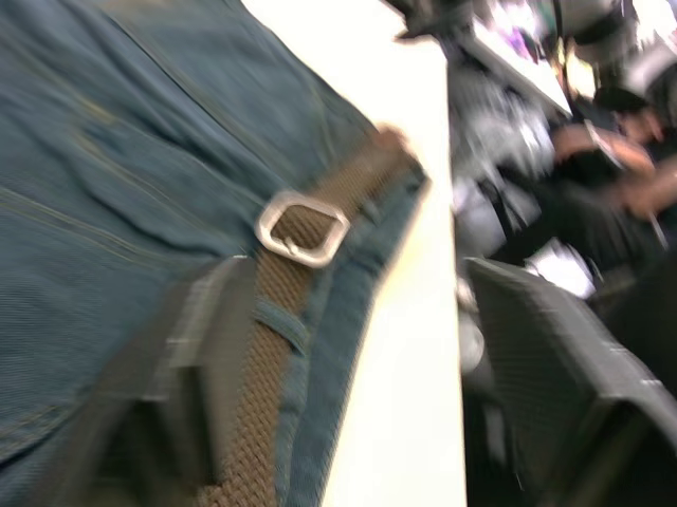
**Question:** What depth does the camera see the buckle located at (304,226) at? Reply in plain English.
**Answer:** Looks like 236 mm.

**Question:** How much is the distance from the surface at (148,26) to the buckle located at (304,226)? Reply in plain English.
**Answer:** 212 mm or so.

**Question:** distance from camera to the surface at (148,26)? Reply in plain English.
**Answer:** Somewhere near 310 mm.

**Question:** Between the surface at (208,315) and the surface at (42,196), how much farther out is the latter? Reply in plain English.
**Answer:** Roughly 120 mm.

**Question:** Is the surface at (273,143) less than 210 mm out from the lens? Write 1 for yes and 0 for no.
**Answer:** 0

